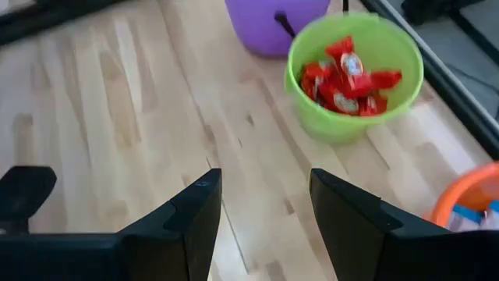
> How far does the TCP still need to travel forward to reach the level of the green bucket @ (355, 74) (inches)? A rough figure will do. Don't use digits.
Nine inches
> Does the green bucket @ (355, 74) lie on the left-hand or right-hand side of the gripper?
Right
